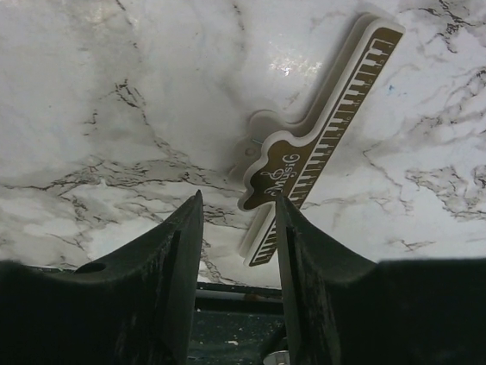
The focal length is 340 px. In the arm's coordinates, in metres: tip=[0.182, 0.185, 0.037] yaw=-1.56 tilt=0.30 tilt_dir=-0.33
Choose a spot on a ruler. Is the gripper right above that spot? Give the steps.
Ruler: pixel (297, 149)
Spot straight below the gripper: (235, 169)
Gap right in the picture: about 0.027 m
Gap up in the picture: about 0.020 m
Picture right, in the arm's axes = (cos(yaw), sin(yaw)) = (cos(-1.56), sin(-1.56)) = (0.011, -1.000)
Picture up, in the arm's axes = (-sin(yaw), cos(yaw)) = (1.000, 0.011)
Move = gap right * picture right + gap up * picture up = 0.027 * (0.011, -1.000) + 0.020 * (1.000, 0.011) = (0.020, -0.027) m
Target = tip + move = (0.182, 0.185) + (0.020, -0.027) = (0.202, 0.158) m
Distance to move = sqrt(0.020^2 + (-0.027)^2) = 0.034 m
Lined up (within 0.02 m)? 0.034 >= 0.02, so no
